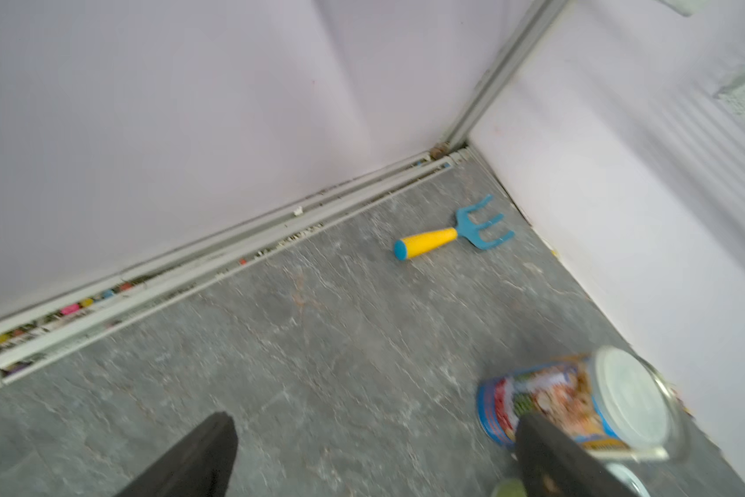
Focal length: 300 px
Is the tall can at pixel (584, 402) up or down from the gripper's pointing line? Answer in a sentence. In the gripper's frame, the vertical direction toward the tall can at pixel (584, 402) is down.
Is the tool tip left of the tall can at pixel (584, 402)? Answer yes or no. Yes
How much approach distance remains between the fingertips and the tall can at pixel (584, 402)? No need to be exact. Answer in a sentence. The axial distance from the jaws to the tall can at pixel (584, 402) is 4 inches.
